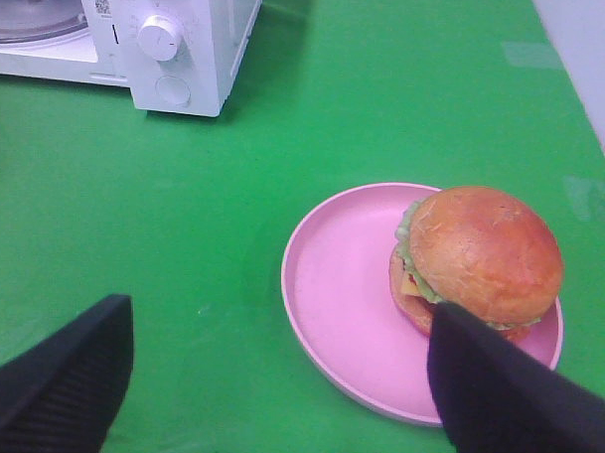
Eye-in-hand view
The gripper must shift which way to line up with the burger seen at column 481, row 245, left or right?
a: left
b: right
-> b
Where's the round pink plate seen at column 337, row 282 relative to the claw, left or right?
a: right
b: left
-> a
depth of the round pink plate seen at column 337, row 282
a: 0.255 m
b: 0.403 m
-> b
